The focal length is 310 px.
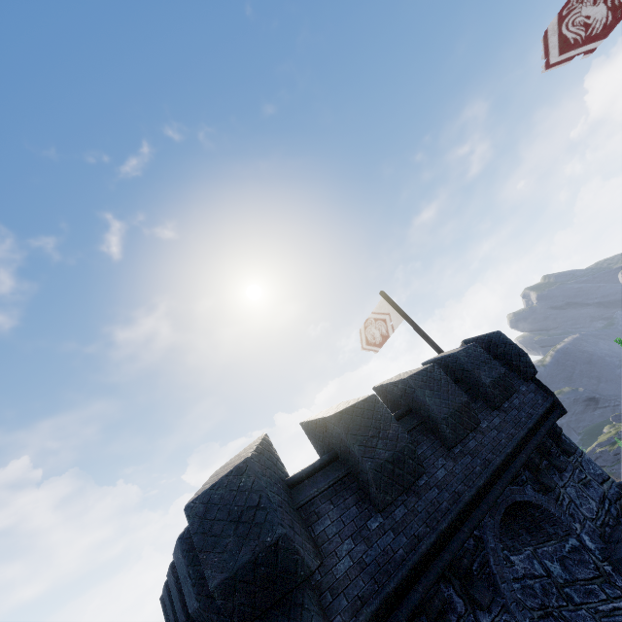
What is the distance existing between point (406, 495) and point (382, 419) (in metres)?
1.44

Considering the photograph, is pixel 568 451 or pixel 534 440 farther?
pixel 568 451

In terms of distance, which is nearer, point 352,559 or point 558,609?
point 352,559

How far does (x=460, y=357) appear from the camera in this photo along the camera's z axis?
9.21 m

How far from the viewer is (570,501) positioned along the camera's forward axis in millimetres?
7992

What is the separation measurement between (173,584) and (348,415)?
6.37 m

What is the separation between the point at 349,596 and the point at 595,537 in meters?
6.62

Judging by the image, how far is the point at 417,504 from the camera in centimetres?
598

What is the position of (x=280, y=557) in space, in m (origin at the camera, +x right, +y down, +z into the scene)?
(-0.43, 3.47, 4.38)

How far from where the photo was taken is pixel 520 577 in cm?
1009

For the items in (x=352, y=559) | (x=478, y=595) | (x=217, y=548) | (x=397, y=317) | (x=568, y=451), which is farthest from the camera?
(x=397, y=317)

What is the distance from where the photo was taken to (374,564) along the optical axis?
5.02 m

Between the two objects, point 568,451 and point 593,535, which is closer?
point 593,535

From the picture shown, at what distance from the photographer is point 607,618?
7070 millimetres

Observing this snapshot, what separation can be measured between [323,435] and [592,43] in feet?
35.8

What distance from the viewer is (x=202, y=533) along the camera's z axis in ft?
15.6

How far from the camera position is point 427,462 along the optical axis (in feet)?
22.2

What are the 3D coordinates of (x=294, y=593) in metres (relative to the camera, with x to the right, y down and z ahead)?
(-0.22, 3.96, 4.36)

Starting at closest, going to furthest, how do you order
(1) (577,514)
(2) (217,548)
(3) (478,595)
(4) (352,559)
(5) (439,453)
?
1. (2) (217,548)
2. (4) (352,559)
3. (3) (478,595)
4. (5) (439,453)
5. (1) (577,514)

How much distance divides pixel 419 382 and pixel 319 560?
4.47 m

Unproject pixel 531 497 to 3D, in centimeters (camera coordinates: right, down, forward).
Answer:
(534, 452, 755)

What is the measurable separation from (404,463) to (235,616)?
3.61 meters

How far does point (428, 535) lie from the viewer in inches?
222
